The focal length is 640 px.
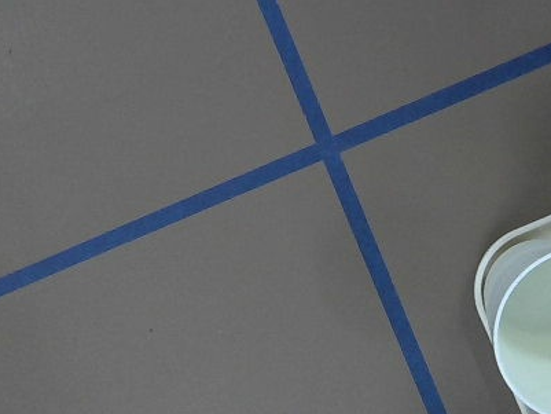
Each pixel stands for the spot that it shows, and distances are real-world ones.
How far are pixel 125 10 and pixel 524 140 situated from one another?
229 millimetres

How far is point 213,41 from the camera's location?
0.353 metres

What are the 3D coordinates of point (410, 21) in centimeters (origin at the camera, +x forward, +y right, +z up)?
(33.7, 7.2, 9.9)

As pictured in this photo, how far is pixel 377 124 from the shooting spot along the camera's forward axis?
1.130ft

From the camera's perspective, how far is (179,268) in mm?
368

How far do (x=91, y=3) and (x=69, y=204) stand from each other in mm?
113

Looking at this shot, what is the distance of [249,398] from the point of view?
370 millimetres

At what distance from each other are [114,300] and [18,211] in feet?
0.247

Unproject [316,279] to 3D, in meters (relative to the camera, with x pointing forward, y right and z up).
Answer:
(0.358, 0.023, -0.041)

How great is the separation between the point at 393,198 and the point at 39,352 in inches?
8.84

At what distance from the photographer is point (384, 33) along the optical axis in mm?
339

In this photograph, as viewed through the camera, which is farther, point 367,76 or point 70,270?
point 70,270

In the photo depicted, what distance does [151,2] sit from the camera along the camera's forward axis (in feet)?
1.166

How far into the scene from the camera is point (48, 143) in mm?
372

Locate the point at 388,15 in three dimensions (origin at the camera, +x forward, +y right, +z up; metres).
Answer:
(0.338, 0.060, 0.102)

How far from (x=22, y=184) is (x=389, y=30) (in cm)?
22.4

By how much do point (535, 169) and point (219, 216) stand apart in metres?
0.175

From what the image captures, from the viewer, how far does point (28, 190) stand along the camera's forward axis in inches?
14.81

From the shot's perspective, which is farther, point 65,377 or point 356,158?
point 65,377

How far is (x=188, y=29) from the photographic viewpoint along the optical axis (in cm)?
35.4

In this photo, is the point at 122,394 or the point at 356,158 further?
the point at 122,394
